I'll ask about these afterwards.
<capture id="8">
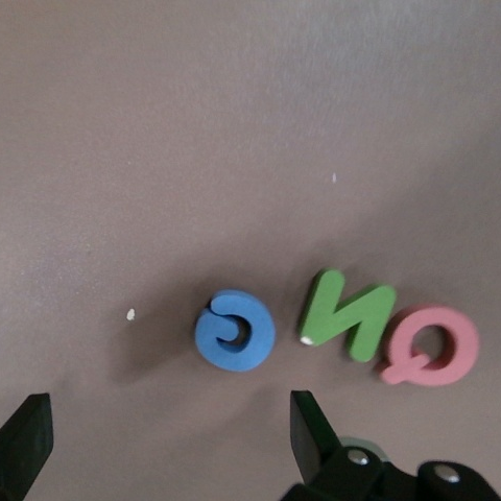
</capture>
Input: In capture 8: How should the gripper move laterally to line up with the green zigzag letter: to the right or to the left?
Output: right
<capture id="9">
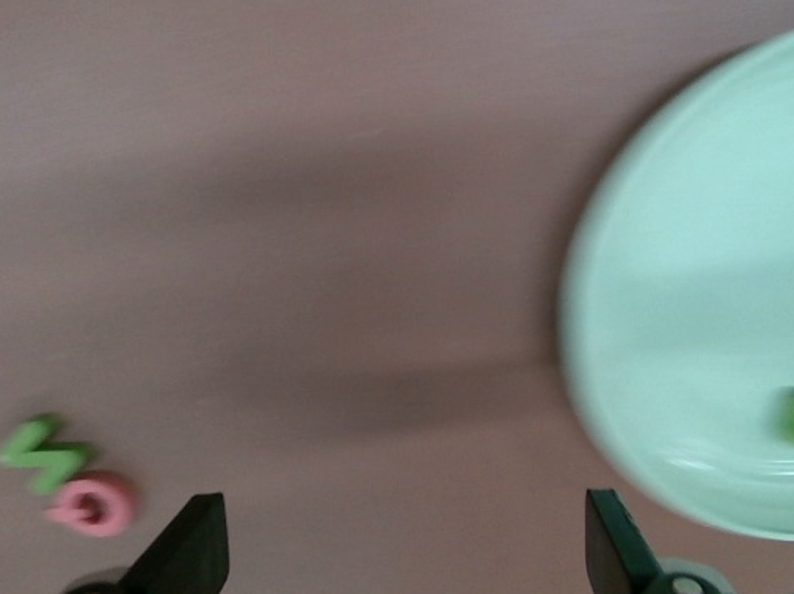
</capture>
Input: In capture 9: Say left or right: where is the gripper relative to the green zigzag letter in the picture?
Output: right
